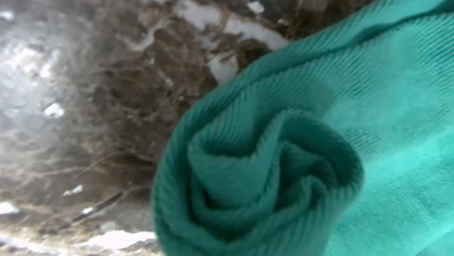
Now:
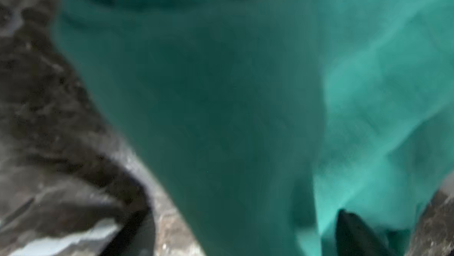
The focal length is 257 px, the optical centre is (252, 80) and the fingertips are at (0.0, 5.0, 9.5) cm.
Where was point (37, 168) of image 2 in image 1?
[130, 167]
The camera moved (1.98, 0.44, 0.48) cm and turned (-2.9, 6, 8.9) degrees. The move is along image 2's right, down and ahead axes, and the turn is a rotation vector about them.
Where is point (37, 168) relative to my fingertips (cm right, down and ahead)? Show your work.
Match in image 1: (130, 167)
Lens distortion: small
Corrected for the turn = (130, 167) rotated by (2.9, -6, -8.9) degrees = (113, 178)
Disparity in x = 113 - 37 = 76 px
Pixels from centre = 113 - 252 = -139 px
Depth = (focal length × move right - pixels from centre × move ahead) / disparity = (257 × 1.98 - (-139) × 0.48) / 76 = (508.86 - (-66.72)) / 76 = 575.58 / 76 = 7.6 cm
Right of the camera ≈ -6.4 cm
Down from the camera ≈ 2.4 cm
Offset = (right, down, depth) - fingertips = (-6.4, 2.4, 7.6) - (0.0, 5.0, 9.5) = (-6.4, -2.6, -1.9) cm
Would closing now pinch that exact spot? no
